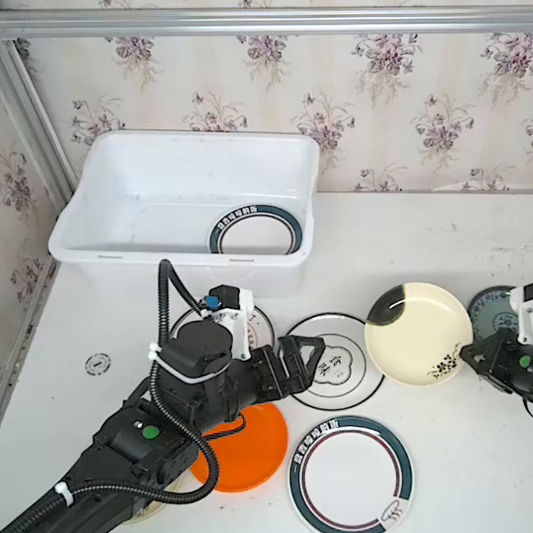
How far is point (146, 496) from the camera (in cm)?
53.4
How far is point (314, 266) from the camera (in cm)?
110.5
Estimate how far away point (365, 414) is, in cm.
92.4
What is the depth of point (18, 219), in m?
1.099
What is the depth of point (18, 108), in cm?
105.5
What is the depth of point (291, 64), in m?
1.098
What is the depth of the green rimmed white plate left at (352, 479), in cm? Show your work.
Endpoints: (306, 433), (397, 525)
Real span: about 17.9 cm
Span in the image = sqrt((397 - 306)^2 + (525 - 433)^2) = 129 px
Focal length: about 600 px
Distance = focal length * real span / span in the image = 600 * 17.9 / 129 = 83.3 cm
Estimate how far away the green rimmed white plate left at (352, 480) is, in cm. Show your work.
Endpoints: (307, 524), (396, 435)
Real span: about 17.6 cm
Span in the image = sqrt((396 - 307)^2 + (524 - 435)^2) = 126 px
Distance = focal length * real span / span in the image = 600 * 17.6 / 126 = 83.8 cm
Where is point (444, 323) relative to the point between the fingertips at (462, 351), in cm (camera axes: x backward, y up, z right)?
-1.7, 3.7, -2.2
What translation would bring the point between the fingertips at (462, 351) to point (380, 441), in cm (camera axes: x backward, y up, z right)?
-5.0, -14.2, -11.2
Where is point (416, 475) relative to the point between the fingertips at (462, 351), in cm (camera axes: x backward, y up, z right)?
-1.5, -17.9, -6.3
